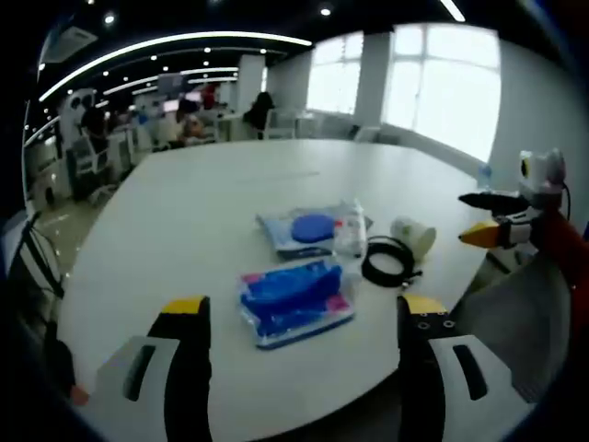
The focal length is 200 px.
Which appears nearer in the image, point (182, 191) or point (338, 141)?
point (182, 191)

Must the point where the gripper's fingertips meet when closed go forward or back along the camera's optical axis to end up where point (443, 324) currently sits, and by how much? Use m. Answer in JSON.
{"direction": "back", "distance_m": 0.060}

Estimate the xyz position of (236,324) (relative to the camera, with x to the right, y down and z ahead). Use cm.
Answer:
(-8.1, 13.4, 20.5)

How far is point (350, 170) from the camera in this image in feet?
2.469

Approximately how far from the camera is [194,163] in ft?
2.290

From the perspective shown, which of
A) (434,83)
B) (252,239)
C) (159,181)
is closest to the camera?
(252,239)

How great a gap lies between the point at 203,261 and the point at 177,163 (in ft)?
2.062

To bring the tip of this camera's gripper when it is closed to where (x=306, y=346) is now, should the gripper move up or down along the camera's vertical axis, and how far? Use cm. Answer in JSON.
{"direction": "down", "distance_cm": 10.2}

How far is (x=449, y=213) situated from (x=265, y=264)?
0.622 metres

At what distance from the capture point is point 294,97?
452.5cm

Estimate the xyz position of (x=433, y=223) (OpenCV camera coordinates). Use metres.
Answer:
(0.369, 0.020, 0.464)

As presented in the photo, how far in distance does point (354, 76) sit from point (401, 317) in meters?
3.812

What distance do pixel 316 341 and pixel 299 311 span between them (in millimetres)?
43

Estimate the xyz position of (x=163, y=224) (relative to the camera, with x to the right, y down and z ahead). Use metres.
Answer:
(-0.305, 0.018, 0.350)

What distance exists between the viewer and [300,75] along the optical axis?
406.5 centimetres

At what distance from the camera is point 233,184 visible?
540 mm

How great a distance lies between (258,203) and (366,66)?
3382 millimetres

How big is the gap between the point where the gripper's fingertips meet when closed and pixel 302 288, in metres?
0.108

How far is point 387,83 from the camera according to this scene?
2232 millimetres

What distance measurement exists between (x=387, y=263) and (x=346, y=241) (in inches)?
4.08

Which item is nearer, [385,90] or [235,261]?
[235,261]

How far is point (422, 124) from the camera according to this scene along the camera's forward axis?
2011 millimetres

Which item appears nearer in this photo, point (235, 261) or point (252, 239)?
point (235, 261)

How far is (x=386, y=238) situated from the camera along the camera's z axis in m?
0.386

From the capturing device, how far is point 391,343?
19.2 cm

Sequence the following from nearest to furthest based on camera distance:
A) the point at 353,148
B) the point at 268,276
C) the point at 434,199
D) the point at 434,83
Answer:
1. the point at 268,276
2. the point at 434,199
3. the point at 353,148
4. the point at 434,83

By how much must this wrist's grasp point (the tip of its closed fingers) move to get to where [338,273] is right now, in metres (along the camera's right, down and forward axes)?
(0.049, 0.023, 0.118)
